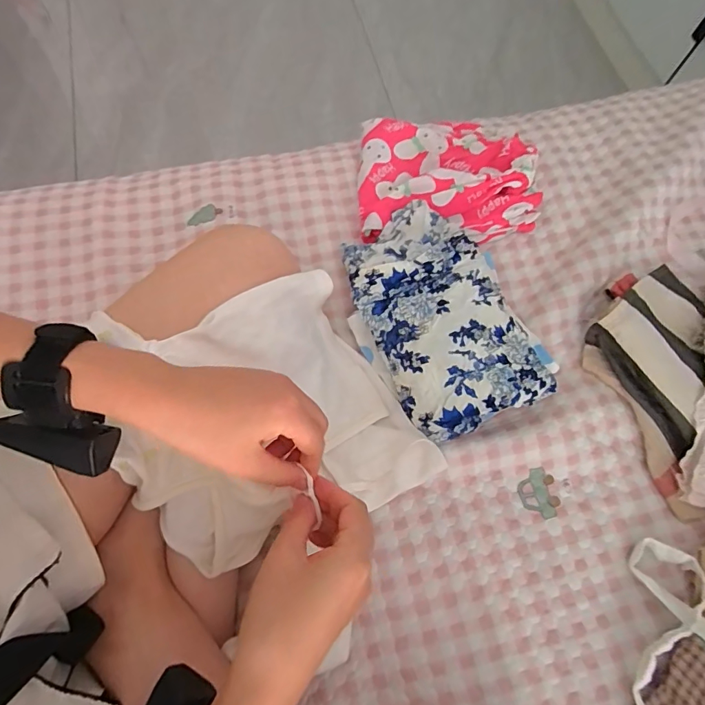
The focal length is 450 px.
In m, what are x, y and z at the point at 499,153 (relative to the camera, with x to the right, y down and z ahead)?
(0.172, -0.234, 0.532)

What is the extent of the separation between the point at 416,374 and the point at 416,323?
0.155 ft

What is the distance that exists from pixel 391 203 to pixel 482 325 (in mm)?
186

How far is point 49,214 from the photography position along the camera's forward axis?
533 mm

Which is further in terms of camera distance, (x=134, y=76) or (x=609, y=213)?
(x=134, y=76)

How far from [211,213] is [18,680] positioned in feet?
1.444

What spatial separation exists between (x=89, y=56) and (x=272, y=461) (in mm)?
1465

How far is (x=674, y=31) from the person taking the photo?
1.325 m

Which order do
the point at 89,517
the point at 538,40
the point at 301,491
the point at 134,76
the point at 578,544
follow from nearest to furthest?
the point at 301,491, the point at 89,517, the point at 578,544, the point at 134,76, the point at 538,40

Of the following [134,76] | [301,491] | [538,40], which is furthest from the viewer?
[538,40]

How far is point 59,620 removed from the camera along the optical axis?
32.1 cm

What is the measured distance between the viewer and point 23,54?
1.363m

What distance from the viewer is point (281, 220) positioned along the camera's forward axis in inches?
20.87

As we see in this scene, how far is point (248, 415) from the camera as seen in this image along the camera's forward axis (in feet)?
0.918

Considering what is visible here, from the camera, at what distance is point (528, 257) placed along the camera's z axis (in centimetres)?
53.8

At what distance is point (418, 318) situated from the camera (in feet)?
1.405

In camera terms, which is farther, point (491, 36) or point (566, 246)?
point (491, 36)

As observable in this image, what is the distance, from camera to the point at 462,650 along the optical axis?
0.393 meters

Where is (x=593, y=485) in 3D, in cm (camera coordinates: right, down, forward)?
(23.9, 13.2, 44.9)

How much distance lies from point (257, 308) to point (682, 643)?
0.457 m

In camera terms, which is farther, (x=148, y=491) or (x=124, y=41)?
(x=124, y=41)

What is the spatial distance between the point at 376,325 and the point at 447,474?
0.160 metres

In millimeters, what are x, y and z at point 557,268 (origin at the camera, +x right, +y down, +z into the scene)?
(237, -97, 525)
